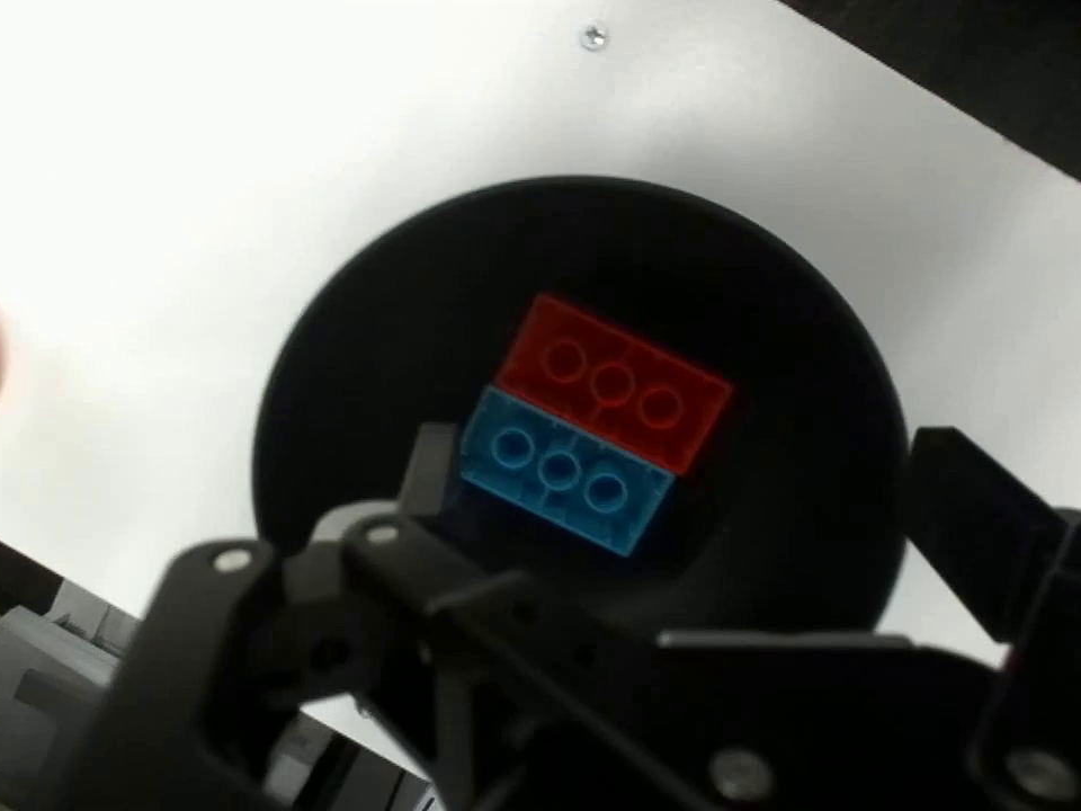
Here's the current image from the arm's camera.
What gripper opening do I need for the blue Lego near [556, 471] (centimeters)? Close to 3.0 cm.
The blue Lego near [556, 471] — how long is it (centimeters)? Approximately 6.3 cm.
